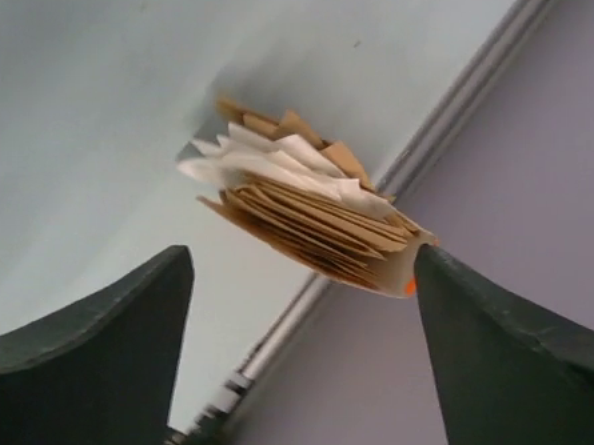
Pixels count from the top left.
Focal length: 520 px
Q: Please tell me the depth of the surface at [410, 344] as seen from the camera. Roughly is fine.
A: It's 18 in away.
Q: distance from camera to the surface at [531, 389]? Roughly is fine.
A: Roughly 3 in from the viewpoint.
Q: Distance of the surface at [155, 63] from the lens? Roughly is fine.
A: It's about 16 in away.
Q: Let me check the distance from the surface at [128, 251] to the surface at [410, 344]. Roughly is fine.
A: 10 in or so.
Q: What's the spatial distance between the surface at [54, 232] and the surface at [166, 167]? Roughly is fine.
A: The distance is about 4 in.
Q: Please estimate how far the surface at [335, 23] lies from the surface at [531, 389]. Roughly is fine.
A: Somewhere around 17 in.
